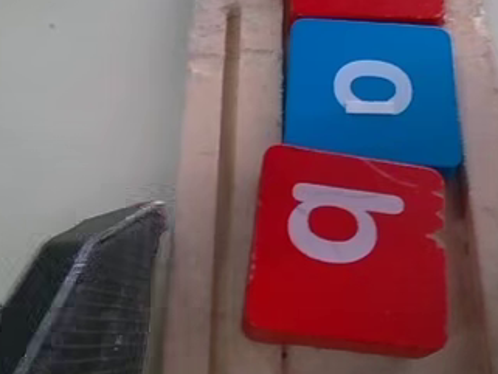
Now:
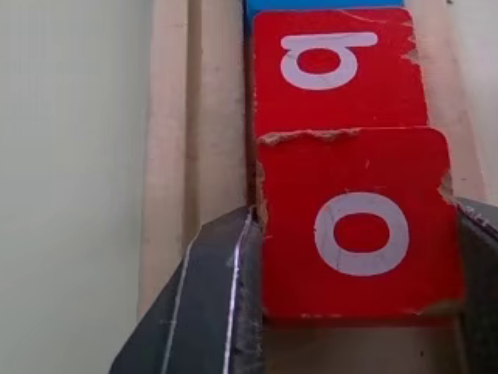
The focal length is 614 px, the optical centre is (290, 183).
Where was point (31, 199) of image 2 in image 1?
hidden
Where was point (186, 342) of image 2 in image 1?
on the gripper
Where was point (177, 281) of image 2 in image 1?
on the gripper
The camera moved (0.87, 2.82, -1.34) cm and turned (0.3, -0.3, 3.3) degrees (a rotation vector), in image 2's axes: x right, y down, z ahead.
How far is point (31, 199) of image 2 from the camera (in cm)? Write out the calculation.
Match in image 1: hidden, so can't triangulate
Depth by eye ≈ 11.1 cm
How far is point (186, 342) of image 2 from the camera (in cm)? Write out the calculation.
Match in image 1: it moves with the camera, so can't triangulate
Depth by eye ≈ 6.4 cm
